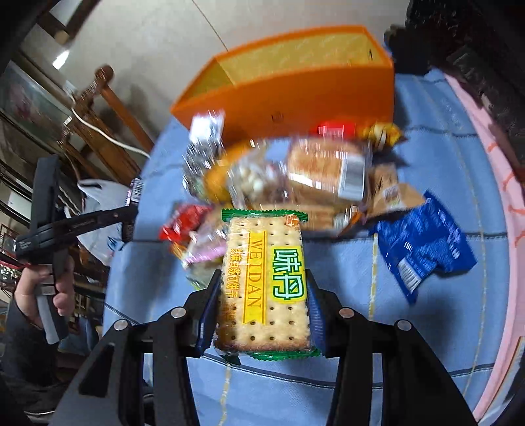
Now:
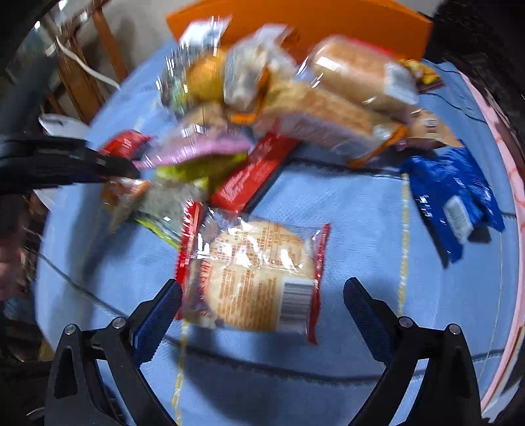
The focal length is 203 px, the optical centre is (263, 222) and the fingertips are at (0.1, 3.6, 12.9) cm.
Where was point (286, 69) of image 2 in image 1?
[269, 184]
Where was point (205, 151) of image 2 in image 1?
[225, 251]
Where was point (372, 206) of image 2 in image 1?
[348, 265]
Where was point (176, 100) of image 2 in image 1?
[201, 194]
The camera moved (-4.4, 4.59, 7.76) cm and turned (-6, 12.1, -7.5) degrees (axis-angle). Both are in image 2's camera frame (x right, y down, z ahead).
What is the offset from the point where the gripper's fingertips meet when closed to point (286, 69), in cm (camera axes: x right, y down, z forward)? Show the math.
Same point in image 1: (269, 184)
Lens distortion: too large to triangulate
Depth by eye ≈ 10.9 cm
Right of the camera ≈ 1.6 cm
Down from the camera ≈ -10.5 cm
Offset = (right, down, depth) − fingertips = (1.6, -10.5, 10.9) − (0.1, 3.6, 12.9) = (1.5, -14.1, -2.0) cm
Would the fingertips close on that exact spot? no
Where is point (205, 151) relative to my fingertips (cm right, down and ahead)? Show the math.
Same point in image 1: (225, 251)
Lens distortion: small
Without the rotation = (225, 251) rotated by (6, -12.1, 7.5) degrees = (176, 222)
Disparity in y = 222 − 151 = 71 px
Pixels from centre = 222 − 222 = 0 px
Depth = (focal length × move down − pixels from centre × move ahead) ÷ disparity = (203 × 4.59 − 0 × 7.76) ÷ 71 = (931.77 − 0) ÷ 71 = 931.77 ÷ 71 = 13.1 cm
Right of the camera ≈ -4.1 cm
Down from the camera ≈ -5.0 cm
Offset = (right, down, depth) − fingertips = (-4.1, -5.0, 13.1) − (0.1, 3.6, 12.9) = (-4.2, -8.6, 0.2) cm
Would the fingertips close on that exact spot? no
